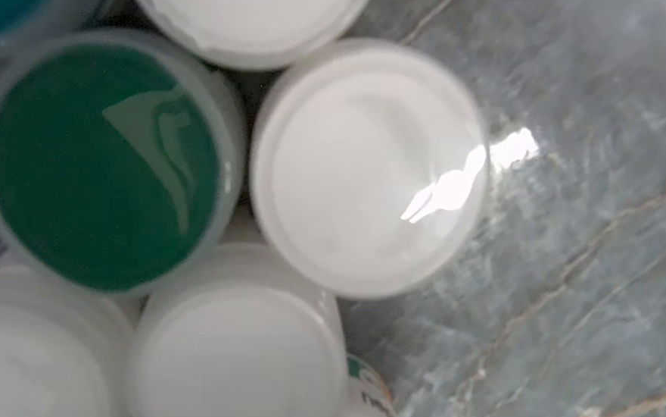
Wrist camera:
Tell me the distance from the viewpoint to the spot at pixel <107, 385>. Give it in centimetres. The camera is 7.5 cm from the spot at pixel <107, 385>.
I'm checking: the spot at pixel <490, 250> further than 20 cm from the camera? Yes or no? No
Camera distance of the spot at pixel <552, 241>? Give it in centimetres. Somewhere near 11.2 cm.
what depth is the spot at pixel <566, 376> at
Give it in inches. The spot at pixel <566, 376> sits about 4.8 in away.
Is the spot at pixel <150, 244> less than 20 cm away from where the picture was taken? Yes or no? Yes
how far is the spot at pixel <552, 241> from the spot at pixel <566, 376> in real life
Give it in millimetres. Straight line: 33 mm.
